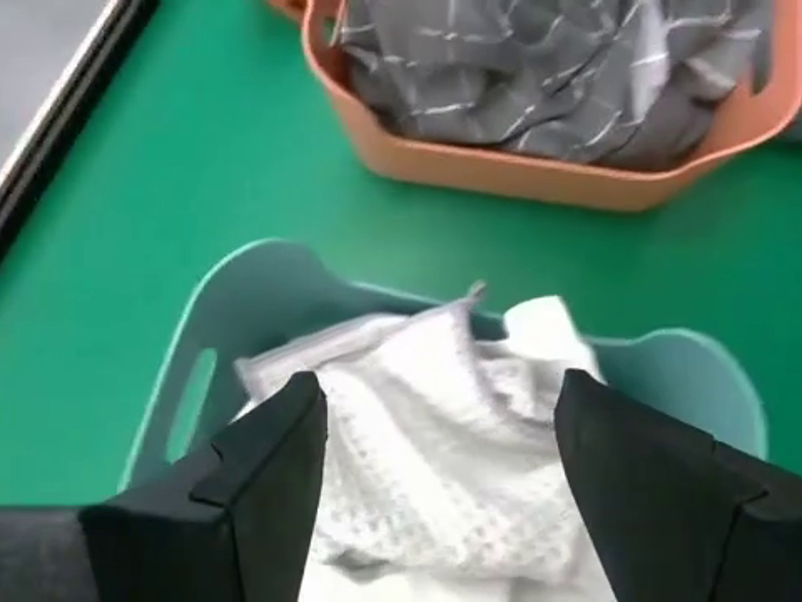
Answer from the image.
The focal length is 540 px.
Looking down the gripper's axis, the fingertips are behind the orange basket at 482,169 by 27 cm.
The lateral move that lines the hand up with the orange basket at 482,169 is 5 cm to the right.
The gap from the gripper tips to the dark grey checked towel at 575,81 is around 29 cm.
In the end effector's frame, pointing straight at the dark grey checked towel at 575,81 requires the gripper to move up.
